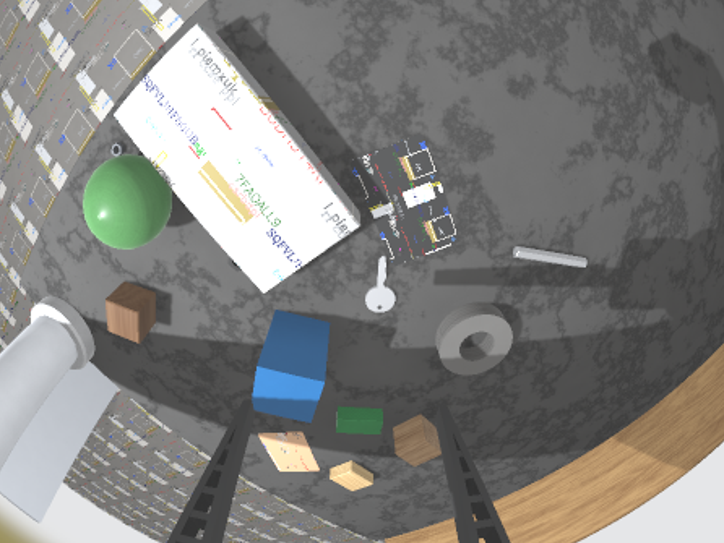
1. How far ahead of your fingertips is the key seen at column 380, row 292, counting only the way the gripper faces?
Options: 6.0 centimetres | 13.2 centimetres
13.2 centimetres
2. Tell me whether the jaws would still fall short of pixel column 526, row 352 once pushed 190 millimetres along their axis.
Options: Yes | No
No
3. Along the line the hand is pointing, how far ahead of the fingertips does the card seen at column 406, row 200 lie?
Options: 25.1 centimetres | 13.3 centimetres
13.3 centimetres
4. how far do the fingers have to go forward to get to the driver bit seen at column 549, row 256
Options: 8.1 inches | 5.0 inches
5.0 inches
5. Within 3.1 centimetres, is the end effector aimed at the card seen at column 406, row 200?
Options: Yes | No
No
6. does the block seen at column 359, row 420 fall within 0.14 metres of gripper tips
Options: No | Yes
No
